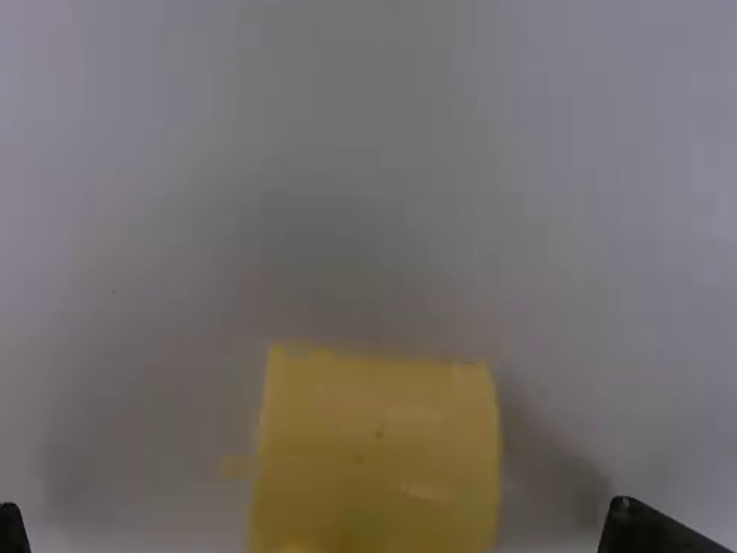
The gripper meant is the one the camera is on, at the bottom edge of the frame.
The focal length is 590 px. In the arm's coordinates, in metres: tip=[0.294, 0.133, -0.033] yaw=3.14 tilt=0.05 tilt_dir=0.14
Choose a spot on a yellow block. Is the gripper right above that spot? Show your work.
Yellow block: at (378, 483)
Going straight down, the gripper lands at: (316, 534)
Error right in the picture: about 0.009 m
Error up in the picture: about 0.021 m
Picture right, in the arm's axes = (cos(yaw), sin(yaw)) = (cos(3.14), sin(3.14)) = (-1.000, 0.002)
Picture up, in the arm's axes = (-sin(yaw), cos(yaw)) = (-0.002, -1.000)
Move = error right * picture right + error up * picture up = 0.009 * (-1.000, 0.002) + 0.021 * (-0.002, -1.000) = (-0.009, -0.021) m
New position = tip + move = (0.294, 0.133) + (-0.009, -0.021) = (0.285, 0.112) m
Length of the move = sqrt((-0.009)^2 + (-0.021)^2) = 0.023 m
Lined up (within 0.02 m)? 0.023 >= 0.02, so no
